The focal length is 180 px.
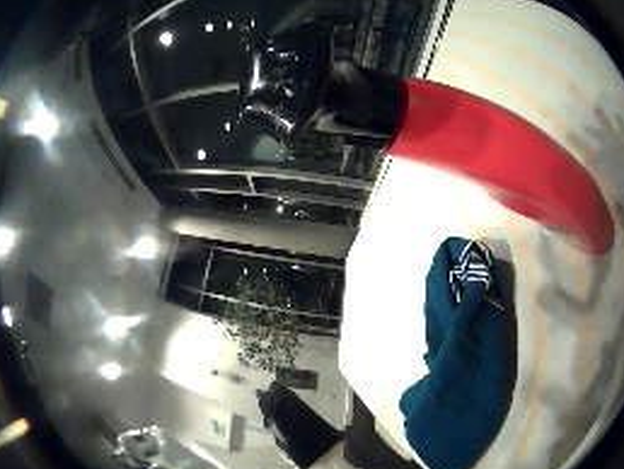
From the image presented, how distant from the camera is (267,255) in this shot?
3.96m

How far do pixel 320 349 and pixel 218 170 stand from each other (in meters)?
3.43

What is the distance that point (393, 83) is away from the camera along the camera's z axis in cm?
4.6

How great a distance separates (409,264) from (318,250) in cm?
270.4

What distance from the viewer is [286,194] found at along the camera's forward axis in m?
2.99

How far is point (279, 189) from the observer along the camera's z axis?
3018 millimetres

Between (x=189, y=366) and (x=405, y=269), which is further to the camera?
(x=189, y=366)

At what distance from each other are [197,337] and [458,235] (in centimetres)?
416.1

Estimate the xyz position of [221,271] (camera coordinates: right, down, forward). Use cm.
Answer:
(-204.0, 82.3, 387.1)

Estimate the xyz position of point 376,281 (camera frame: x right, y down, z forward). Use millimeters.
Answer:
(265, 197, 720)

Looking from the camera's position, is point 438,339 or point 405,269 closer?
point 438,339

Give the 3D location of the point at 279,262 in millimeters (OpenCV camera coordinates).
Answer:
(-720, 606, 3985)

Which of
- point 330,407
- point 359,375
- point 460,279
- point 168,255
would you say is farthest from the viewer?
point 168,255

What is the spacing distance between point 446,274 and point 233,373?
3.77 meters

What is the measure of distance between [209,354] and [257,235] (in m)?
2.42

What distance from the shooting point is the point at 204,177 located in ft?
9.90

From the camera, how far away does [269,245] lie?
325.0 centimetres

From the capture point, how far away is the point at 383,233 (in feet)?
2.43

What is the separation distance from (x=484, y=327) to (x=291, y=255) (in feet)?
12.90

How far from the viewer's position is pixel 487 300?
0.13 metres

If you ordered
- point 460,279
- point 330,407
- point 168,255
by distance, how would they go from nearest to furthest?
point 460,279, point 330,407, point 168,255

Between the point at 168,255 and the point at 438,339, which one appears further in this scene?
the point at 168,255

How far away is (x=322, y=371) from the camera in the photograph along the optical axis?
2691 millimetres
